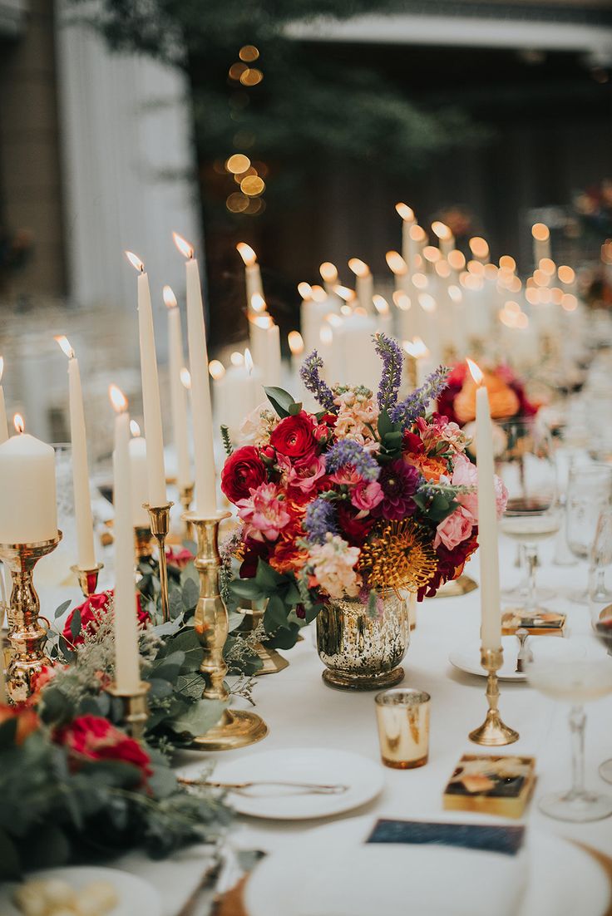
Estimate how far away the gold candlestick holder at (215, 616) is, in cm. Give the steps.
Edge pixels: (221, 516), (224, 750)
Actual size ≈ 25.3 cm
Apparent size = √((224 − 221)² + (750 − 516)²) = 234 px
Focal length ≈ 1080 px
Distance = focal length × actual size / apparent size = 1080 × 25.3 / 234 = 116.8 cm
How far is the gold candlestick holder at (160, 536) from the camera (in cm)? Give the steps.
Edge pixels: (165, 504), (163, 622)
Actual size ≈ 13.6 cm
Apparent size = √((165 − 163)² + (622 − 504)²) = 118 px
Distance = focal length × actual size / apparent size = 1080 × 13.6 / 118 = 124.5 cm
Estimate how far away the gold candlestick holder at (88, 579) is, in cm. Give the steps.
Edge pixels: (86, 568), (87, 598)
Actual size ≈ 3.4 cm
Apparent size = √((87 − 86)² + (598 − 568)²) = 30 px
Distance = focal length × actual size / apparent size = 1080 × 3.4 / 30 = 122.4 cm
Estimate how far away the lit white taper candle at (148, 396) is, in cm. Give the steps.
Edge pixels: (137, 257), (161, 508)
Actual size ≈ 27.5 cm
Apparent size = √((161 − 137)² + (508 − 257)²) = 252 px
Distance = focal length × actual size / apparent size = 1080 × 27.5 / 252 = 117.9 cm
